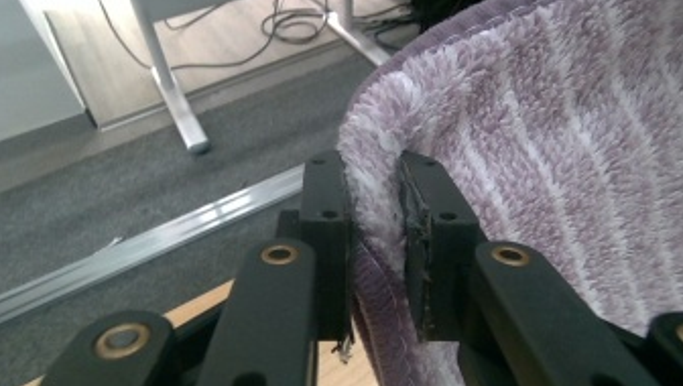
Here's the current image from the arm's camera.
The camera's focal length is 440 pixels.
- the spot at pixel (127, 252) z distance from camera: 114 centimetres
